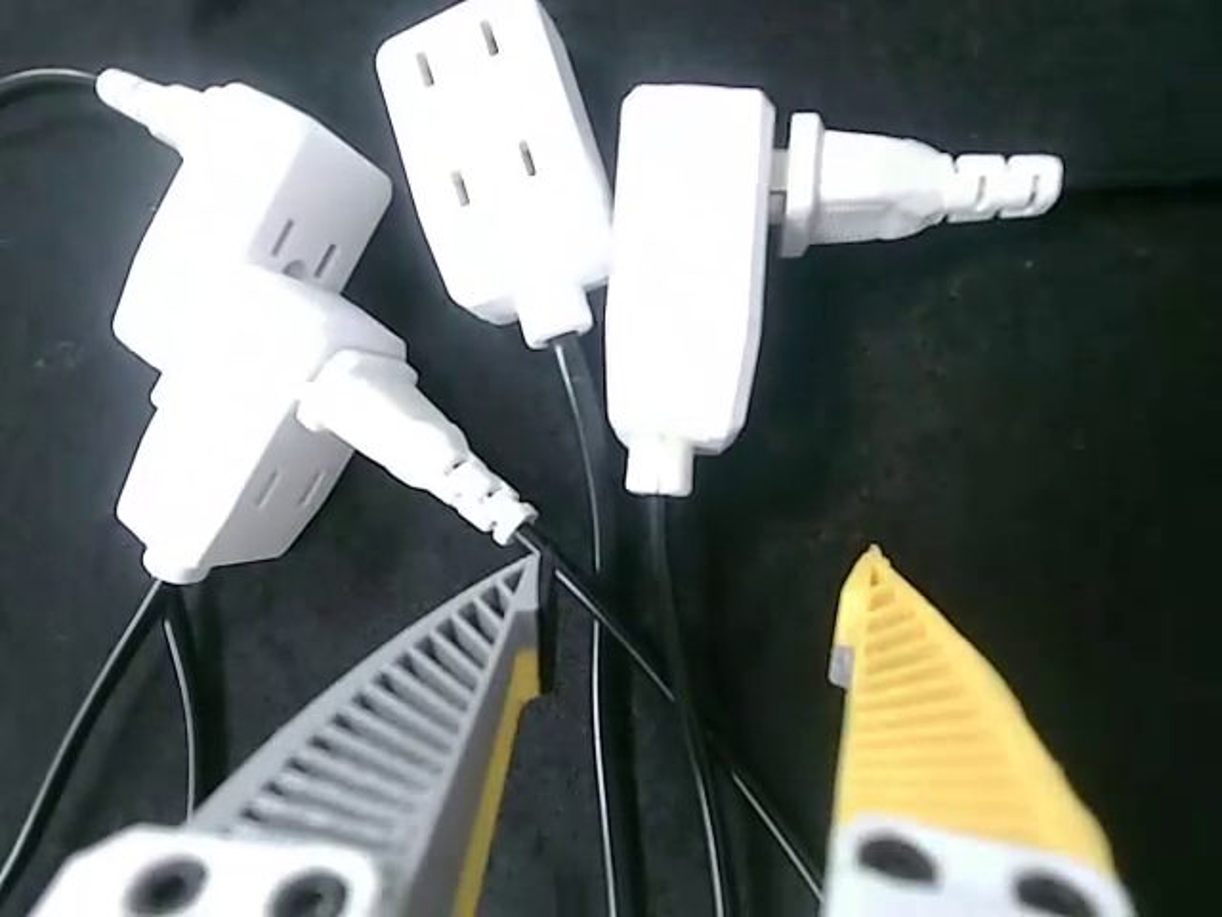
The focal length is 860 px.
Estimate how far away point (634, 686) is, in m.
0.141
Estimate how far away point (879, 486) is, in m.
0.134
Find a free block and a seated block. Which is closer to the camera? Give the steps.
Free block: at (497, 153), depth ≈ 14.0 cm
Seated block: at (697, 249), depth ≈ 11.8 cm
Compare the depths: 11.8 < 14.0
Closer: seated block
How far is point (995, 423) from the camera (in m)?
0.130
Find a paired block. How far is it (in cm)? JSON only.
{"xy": [239, 325], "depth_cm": 13.9}
